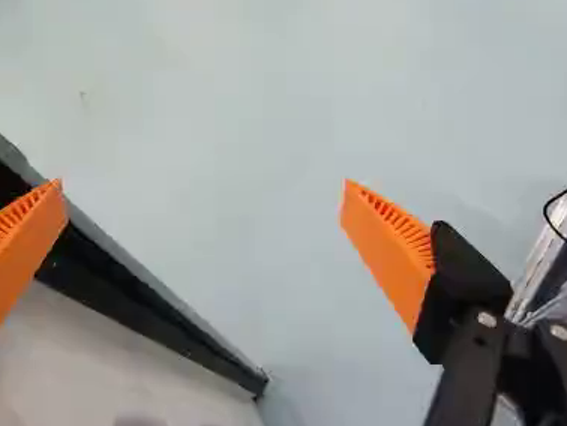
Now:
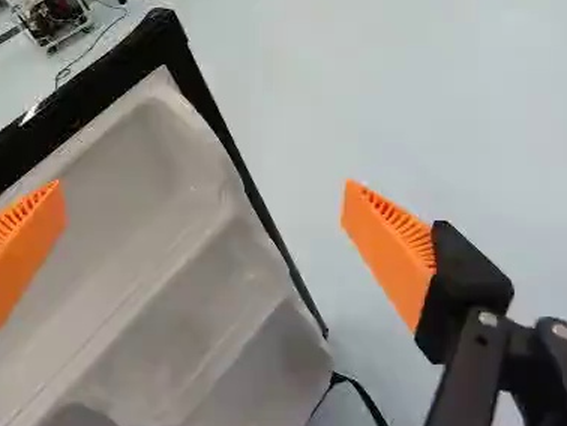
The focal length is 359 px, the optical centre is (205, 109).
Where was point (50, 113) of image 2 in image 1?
moved
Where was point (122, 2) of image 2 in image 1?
out of view
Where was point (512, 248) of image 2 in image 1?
hidden
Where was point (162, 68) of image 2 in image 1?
moved
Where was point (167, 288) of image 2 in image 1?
out of view
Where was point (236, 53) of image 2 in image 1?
[113, 40]
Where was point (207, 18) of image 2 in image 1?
[83, 4]
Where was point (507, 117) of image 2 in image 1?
[348, 88]
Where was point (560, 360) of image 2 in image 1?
on the gripper
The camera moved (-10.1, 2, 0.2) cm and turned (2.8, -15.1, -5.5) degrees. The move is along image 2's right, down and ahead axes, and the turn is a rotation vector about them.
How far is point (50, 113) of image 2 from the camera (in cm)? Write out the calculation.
Match in image 1: it moved, so can't triangulate
Depth by eye ≈ 25.1 cm
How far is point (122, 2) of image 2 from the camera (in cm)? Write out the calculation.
Match in image 1: out of view, so can't triangulate
Depth by eye ≈ 311.4 cm
